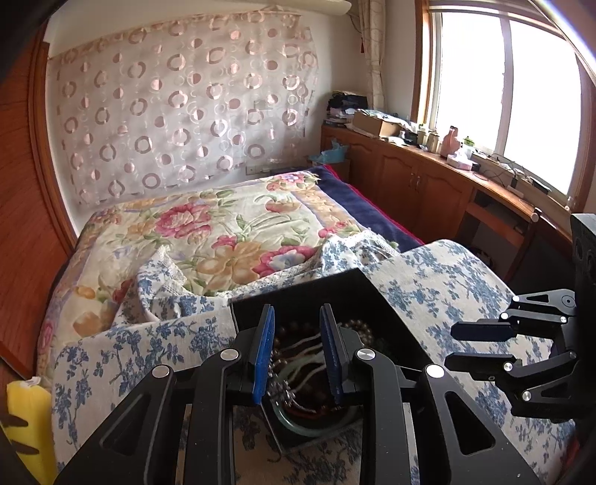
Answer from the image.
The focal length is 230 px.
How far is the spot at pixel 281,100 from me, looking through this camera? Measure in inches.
64.5 in.
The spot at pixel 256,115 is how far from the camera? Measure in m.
1.649 m.
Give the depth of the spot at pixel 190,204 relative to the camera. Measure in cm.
103.9 cm.
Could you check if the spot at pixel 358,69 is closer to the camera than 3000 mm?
Yep.
